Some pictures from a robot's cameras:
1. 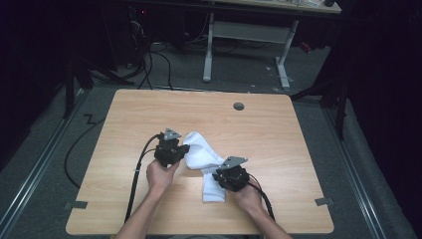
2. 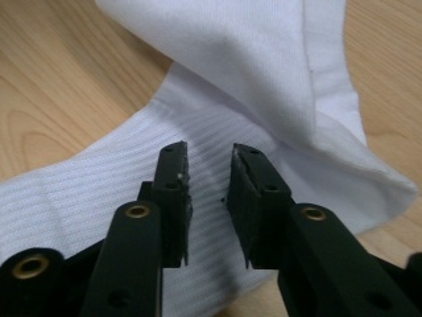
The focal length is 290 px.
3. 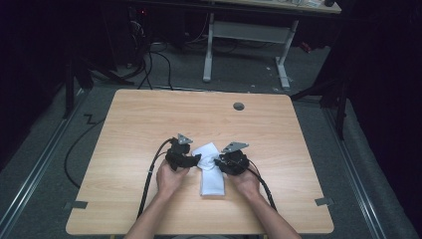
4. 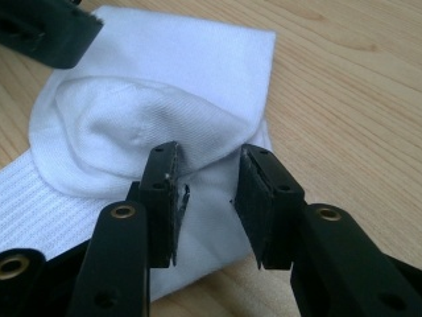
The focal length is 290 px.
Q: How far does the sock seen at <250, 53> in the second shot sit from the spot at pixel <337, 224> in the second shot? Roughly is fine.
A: approx. 63 millimeters
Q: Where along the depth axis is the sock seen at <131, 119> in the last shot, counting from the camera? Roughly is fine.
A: approx. 87 millimeters
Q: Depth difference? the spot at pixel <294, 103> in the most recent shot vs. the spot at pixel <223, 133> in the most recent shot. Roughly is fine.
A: approx. 46 millimeters
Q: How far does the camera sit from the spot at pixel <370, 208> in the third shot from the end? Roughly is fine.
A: approx. 111 millimeters
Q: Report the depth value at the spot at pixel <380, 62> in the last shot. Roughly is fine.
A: approx. 156 millimeters
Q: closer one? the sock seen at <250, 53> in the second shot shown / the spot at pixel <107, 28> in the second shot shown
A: the sock seen at <250, 53> in the second shot shown
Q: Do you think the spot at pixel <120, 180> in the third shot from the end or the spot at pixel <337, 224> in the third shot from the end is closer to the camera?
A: the spot at pixel <337, 224> in the third shot from the end
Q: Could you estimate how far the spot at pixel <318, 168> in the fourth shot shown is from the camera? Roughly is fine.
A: approx. 123 millimeters
